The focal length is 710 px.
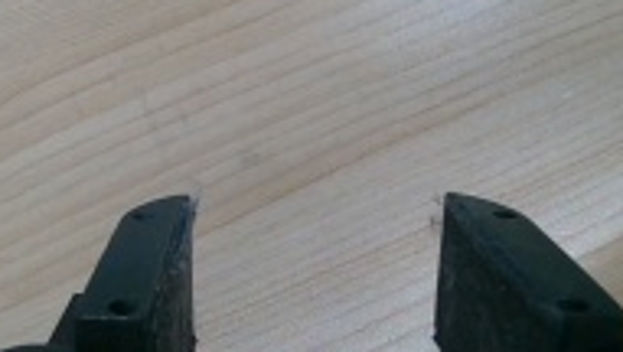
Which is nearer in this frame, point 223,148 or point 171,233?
point 171,233

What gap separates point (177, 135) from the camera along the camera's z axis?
0.198 m

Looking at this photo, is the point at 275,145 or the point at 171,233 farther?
the point at 275,145

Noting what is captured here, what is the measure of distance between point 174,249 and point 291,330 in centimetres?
7.7

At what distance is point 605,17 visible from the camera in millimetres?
211

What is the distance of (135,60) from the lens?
0.710ft

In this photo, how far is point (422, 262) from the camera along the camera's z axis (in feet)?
0.556

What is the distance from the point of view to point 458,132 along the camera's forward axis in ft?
0.627

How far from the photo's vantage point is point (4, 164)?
0.196 m

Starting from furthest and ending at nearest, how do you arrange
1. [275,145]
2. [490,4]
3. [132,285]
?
1. [490,4]
2. [275,145]
3. [132,285]

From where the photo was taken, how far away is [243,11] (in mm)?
225

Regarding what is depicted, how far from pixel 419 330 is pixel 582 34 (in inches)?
4.05

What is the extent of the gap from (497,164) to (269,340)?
0.240 feet

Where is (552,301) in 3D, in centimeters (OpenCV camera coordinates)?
(2.5, 1.3, 7.7)

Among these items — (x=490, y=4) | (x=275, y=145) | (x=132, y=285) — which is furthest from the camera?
(x=490, y=4)

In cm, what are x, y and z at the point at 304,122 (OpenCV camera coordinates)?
(-0.2, -1.5, 19.7)

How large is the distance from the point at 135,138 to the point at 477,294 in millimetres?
130

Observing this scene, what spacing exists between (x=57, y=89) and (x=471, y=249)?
0.157 metres

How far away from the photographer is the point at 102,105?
0.207m

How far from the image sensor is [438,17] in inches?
8.52

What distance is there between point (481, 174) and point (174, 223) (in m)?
0.106

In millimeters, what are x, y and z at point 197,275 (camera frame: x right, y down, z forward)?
(-28, 24, 171)

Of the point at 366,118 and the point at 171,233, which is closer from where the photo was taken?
the point at 171,233
